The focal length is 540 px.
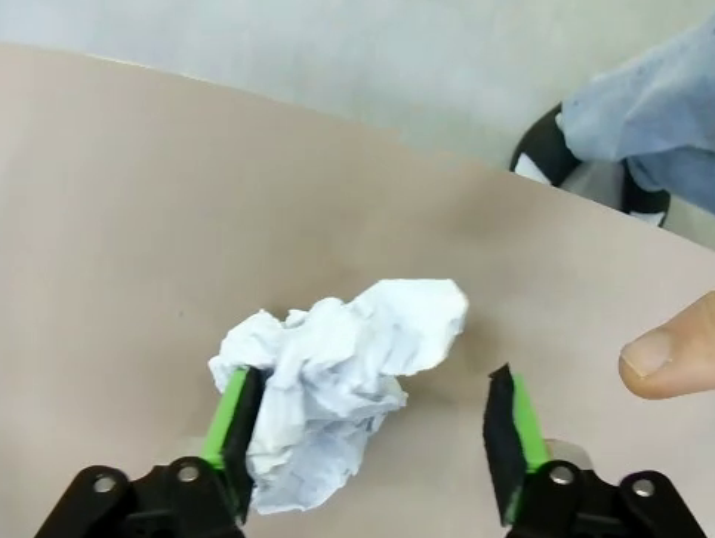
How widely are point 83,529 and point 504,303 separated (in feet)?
0.417

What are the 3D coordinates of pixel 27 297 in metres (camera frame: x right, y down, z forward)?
(-0.112, 0.010, 0.159)

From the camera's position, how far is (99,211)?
15.4 cm

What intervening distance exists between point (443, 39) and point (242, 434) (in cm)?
99.2

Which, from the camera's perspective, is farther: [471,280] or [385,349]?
[471,280]

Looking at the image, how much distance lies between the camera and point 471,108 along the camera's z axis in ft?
3.252

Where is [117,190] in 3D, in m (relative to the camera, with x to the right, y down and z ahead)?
(-0.074, -0.024, 0.153)

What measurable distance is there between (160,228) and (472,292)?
9.6cm

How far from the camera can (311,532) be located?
0.568 ft

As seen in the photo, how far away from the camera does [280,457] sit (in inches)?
5.20

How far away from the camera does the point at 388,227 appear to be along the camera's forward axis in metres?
0.155

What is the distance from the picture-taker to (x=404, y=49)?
97.1cm

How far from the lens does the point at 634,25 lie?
953 millimetres

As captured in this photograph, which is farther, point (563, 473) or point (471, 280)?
point (471, 280)

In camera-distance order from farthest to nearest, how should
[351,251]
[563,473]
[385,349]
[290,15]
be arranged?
[290,15] → [351,251] → [385,349] → [563,473]

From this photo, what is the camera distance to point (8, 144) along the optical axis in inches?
5.93

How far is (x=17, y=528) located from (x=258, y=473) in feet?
0.455

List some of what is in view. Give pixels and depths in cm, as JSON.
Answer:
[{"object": "table", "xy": [163, 197], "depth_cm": 15.4}, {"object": "crumpled white paper wad", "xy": [335, 381], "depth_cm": 13.3}]
